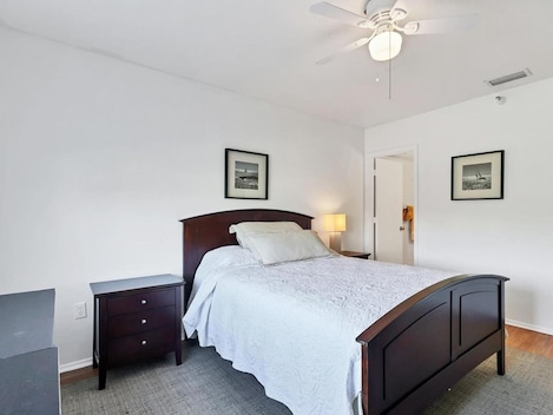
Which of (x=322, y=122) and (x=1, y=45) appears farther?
(x=322, y=122)

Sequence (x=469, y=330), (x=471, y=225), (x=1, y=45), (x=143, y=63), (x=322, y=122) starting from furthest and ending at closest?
(x=322, y=122)
(x=471, y=225)
(x=143, y=63)
(x=1, y=45)
(x=469, y=330)

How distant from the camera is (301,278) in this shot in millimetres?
2184

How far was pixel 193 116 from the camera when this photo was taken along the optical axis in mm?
3091

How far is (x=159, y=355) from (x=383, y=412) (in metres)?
1.73

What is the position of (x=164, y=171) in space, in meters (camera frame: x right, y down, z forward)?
(-1.00, -0.31, 2.90)

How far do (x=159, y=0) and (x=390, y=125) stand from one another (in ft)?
10.7

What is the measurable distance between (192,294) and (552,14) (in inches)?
134

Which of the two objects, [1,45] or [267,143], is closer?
[1,45]

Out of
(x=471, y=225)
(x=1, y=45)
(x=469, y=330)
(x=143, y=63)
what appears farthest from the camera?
(x=471, y=225)

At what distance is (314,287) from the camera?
6.34 ft

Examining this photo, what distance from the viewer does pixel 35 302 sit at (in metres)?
1.56

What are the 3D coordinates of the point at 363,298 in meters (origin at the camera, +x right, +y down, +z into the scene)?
(0.48, 0.51, 1.67)

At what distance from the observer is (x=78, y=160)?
2.52 m

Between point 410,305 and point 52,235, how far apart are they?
2.50m

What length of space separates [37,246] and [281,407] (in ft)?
6.71

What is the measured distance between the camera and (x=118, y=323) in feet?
7.32

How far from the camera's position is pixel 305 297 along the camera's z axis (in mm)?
1711

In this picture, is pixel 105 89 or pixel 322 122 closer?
pixel 105 89

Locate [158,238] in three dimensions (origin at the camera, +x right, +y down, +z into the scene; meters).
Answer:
(-1.04, 0.29, 2.84)

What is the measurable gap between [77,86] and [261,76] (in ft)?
4.89

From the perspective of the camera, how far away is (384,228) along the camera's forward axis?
184 inches

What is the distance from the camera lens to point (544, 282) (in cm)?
290
